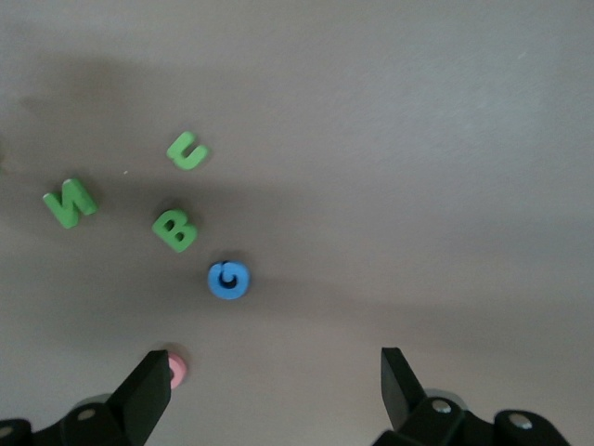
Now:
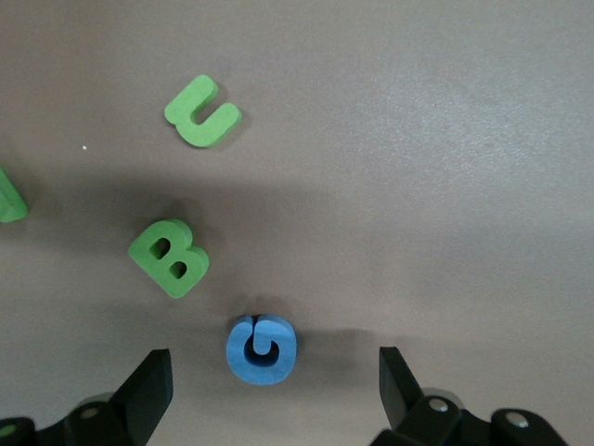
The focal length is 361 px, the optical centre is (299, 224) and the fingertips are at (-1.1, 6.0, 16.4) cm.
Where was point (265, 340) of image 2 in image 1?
[229, 274]
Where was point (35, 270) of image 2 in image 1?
[102, 241]
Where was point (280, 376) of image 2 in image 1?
[238, 294]
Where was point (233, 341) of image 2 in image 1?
[211, 274]
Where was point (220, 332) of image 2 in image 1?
[205, 270]
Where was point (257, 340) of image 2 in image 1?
[224, 274]
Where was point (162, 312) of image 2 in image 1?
[172, 261]
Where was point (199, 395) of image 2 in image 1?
[192, 307]
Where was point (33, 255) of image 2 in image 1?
[101, 233]
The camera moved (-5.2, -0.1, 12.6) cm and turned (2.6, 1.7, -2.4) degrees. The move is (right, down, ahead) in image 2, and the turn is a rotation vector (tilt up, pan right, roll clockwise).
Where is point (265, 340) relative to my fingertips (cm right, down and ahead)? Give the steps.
In image 1: (229, 274)
Lens distortion: small
With the camera's turn undone = (229, 274) rotated by (-2.6, -1.7, 2.4) degrees = (215, 288)
Parallax in y = 288 - 340 = -52 px
Pixels from centre = 288 - 224 = 64 px
Depth = (focal length * move down - pixels from centre * move ahead) / parallax = (361 * (-0.1) - 64 * 12.6) / (-52) = (-36.1 - 806.4) / (-52) = -842.5 / (-52) = 16.2 cm
Right of the camera = (x - centre x) * depth / focal length = (265 - 299) * 16.2 / 361 = -1.5 cm
Down from the camera = (y - centre y) * depth / focal length = (340 - 224) * 16.2 / 361 = 5.2 cm
From the fingertips = (right, down, depth) - fingertips = (-1.5, 5.2, 16.2) - (-1.1, 6.0, 16.4) = (-0.4, -0.8, -0.2) cm
If I closed now, would that point be between the fingertips? yes
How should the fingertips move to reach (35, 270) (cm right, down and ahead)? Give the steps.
In image 1: (102, 241)
Lens distortion: small
With the camera's turn undone = (102, 241) rotated by (-2.6, -1.7, 2.4) degrees = (86, 249)
Parallax in x = 86 - 35 = 51 px
Pixels from centre = 86 - 299 = -213 px
Depth = (focal length * move right - pixels from centre * move ahead) / parallax = (361 * (-5.2) - (-213) * 12.6) / 51 = (-1877.2 - (-2683.8)) / 51 = 806.6 / 51 = 15.8 cm
Right of the camera = (x - centre x) * depth / focal length = (35 - 299) * 15.8 / 361 = -11.6 cm
Down from the camera = (y - centre y) * depth / focal length = (270 - 224) * 15.8 / 361 = 2.0 cm
From the fingertips = (right, down, depth) - fingertips = (-11.6, 2.0, 15.8) - (-1.1, 6.0, 16.4) = (-10.5, -4.0, -0.6) cm
If I closed now, would that point be between the fingertips? no
